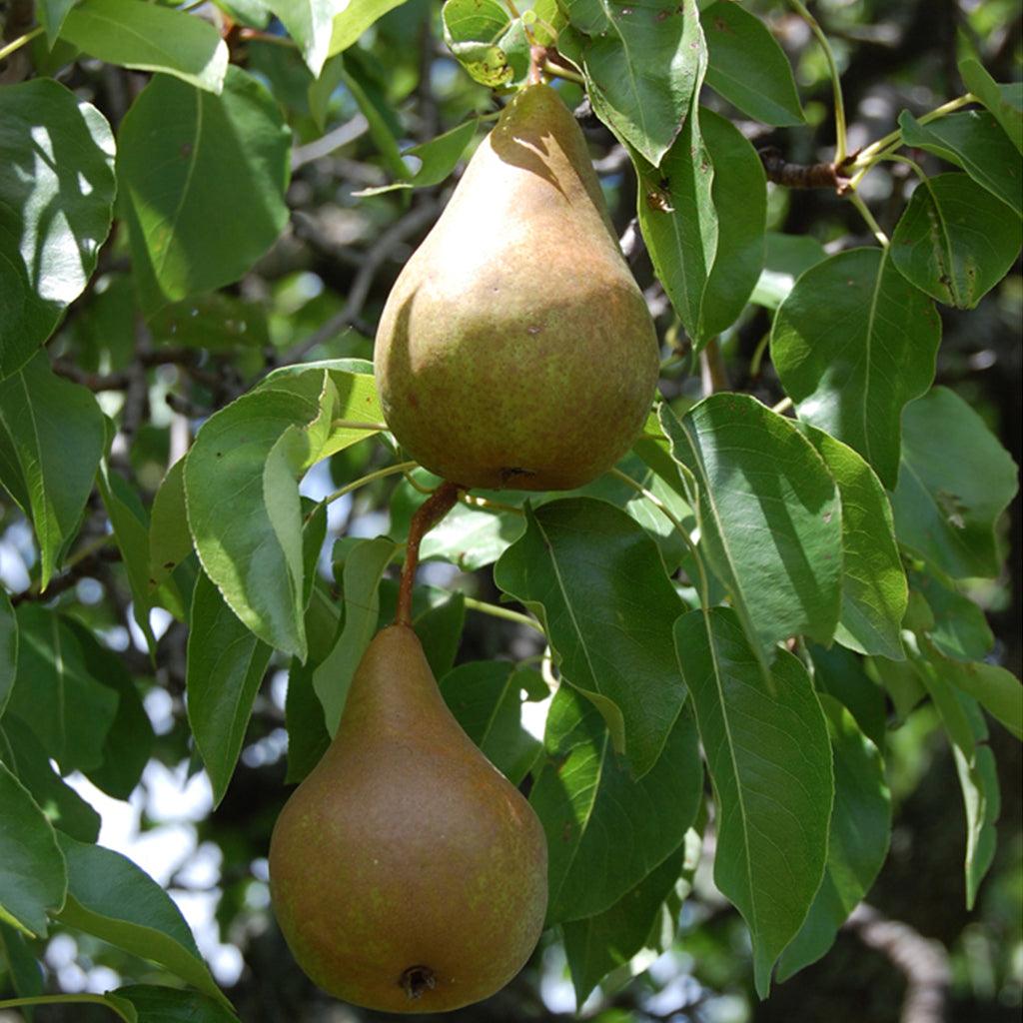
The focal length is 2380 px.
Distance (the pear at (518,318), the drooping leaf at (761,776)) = 0.130 m
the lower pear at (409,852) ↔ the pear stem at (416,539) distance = 0.090 m
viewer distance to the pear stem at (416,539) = 0.615 m
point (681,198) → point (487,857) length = 0.170 m
